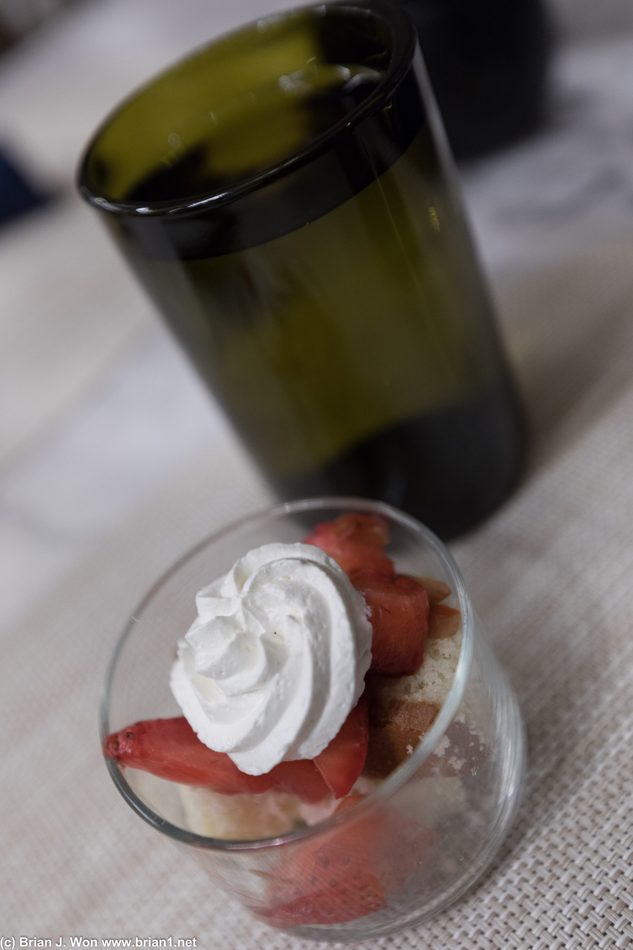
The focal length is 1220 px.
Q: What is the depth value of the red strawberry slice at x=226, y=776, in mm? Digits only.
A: 201
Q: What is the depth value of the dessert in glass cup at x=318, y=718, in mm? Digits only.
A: 190
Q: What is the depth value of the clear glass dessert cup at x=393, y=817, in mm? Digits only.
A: 188
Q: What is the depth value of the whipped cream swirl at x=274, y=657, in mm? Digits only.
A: 193
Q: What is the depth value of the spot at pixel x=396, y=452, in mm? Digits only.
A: 251
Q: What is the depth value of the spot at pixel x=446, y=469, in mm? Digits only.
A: 254
